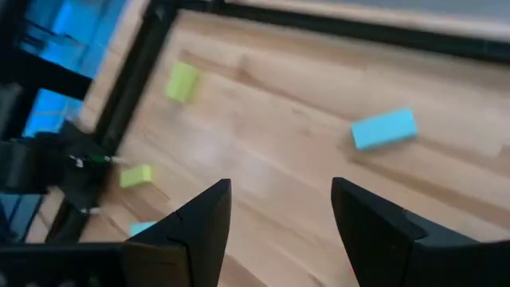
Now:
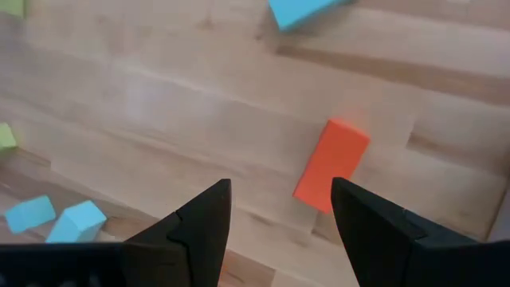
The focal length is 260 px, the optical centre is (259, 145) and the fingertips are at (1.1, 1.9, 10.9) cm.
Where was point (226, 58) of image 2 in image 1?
[314, 157]
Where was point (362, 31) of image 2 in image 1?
[418, 160]
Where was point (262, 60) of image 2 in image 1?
[338, 164]
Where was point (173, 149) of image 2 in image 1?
[263, 211]
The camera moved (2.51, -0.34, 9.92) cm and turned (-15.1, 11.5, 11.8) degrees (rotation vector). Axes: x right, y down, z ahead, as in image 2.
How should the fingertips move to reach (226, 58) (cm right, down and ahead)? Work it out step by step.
Same point in image 1: (314, 157)
Lens distortion: small
With the camera's turn undone = (314, 157) rotated by (15.1, -11.5, -11.8) degrees = (256, 82)
Disparity in x = 256 - 226 = 30 px
Pixels from centre = 256 - 259 = -3 px
Depth = (focal length * move right - pixels from centre * move ahead) / disparity = (260 * 2.51 - (-3) * 9.92) / 30 = (652.6 - (-29.76)) / 30 = 682.36 / 30 = 22.7 cm
Right of the camera = (x - centre x) * depth / focal length = (226 - 259) * 22.7 / 260 = -2.9 cm
Down from the camera = (y - centre y) * depth / focal length = (58 - 145) * 22.7 / 260 = -7.6 cm
From the fingertips = (right, down, depth) - fingertips = (-2.9, -7.6, 22.7) - (1.1, 1.9, 10.9) = (-4.0, -9.5, 11.8) cm
Would the fingertips close on that exact spot? no
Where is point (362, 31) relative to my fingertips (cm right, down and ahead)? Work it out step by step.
Same point in image 1: (418, 160)
Lens distortion: small
With the camera's turn undone = (418, 160) rotated by (15.1, -11.5, -11.8) degrees = (350, 67)
Disparity in y = 67 - 31 = 36 px
Pixels from centre = 67 - 145 = -78 px
Depth = (focal length * move down - pixels from centre * move ahead) / disparity = (260 * (-0.34) - (-78) * 9.92) / 36 = (-88.4 - (-773.76)) / 36 = 685.36 / 36 = 19.0 cm
Right of the camera = (x - centre x) * depth / focal length = (362 - 259) * 19.0 / 260 = 7.5 cm
Down from the camera = (y - centre y) * depth / focal length = (31 - 145) * 19.0 / 260 = -8.3 cm
From the fingertips = (right, down, depth) - fingertips = (7.5, -8.3, 19.0) - (1.1, 1.9, 10.9) = (6.4, -10.2, 8.1) cm
Would the fingertips close on that exact spot? no
